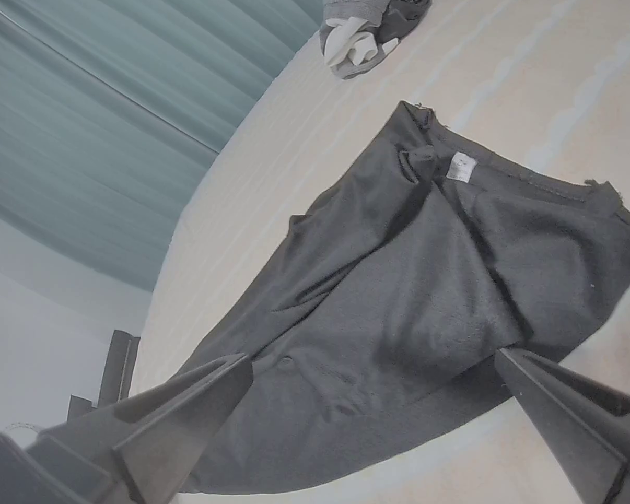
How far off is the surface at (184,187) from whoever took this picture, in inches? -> roughly 71.5 in
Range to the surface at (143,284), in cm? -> roughly 241.1 cm
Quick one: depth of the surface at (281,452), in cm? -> roughly 17.7 cm
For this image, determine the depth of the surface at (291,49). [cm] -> roughly 128.7 cm
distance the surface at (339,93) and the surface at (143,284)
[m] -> roughly 2.679 m
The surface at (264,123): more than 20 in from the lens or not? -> yes
